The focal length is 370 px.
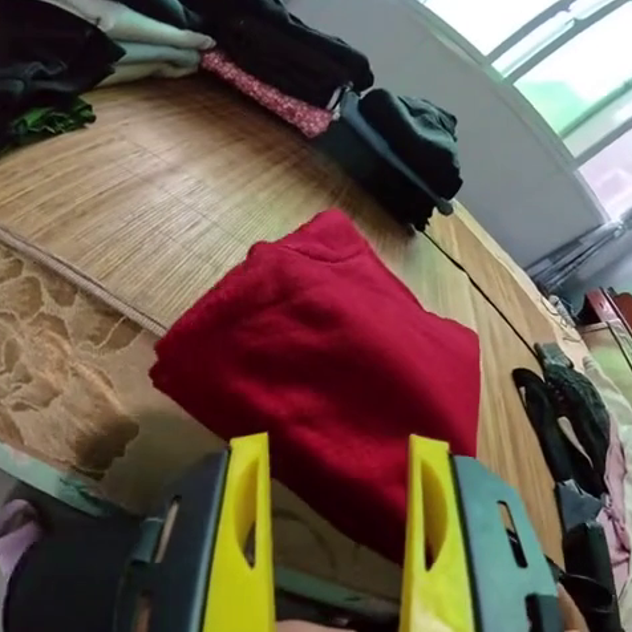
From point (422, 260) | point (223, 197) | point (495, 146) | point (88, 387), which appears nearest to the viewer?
point (88, 387)

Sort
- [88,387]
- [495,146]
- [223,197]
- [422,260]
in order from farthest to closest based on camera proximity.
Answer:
[495,146] → [422,260] → [223,197] → [88,387]

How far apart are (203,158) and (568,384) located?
45.12 inches

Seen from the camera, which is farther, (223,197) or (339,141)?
(339,141)

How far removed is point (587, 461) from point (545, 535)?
461mm

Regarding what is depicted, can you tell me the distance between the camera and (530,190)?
9.114ft

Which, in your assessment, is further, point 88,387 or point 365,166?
point 365,166

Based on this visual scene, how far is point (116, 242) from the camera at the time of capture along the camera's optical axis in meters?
0.39

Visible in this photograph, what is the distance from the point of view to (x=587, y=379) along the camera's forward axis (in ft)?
3.63

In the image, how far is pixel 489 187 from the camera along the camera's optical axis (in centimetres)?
283.3

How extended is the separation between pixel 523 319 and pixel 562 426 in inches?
25.15

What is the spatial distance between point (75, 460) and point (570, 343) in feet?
8.25

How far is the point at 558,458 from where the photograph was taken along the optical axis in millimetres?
790

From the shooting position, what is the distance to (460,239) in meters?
1.48

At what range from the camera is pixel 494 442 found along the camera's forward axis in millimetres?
638

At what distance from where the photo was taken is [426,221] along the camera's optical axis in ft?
3.53

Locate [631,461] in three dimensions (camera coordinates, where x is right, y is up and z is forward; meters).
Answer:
(1.022, -0.376, 0.879)

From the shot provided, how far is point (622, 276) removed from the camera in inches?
104.55

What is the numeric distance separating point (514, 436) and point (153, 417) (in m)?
0.73

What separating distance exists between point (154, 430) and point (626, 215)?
373.5 cm

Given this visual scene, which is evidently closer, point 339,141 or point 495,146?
point 339,141

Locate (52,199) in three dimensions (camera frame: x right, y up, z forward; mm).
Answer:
(-297, 157, 381)

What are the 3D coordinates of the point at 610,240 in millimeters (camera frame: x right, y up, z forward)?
(2462, 856, 2709)
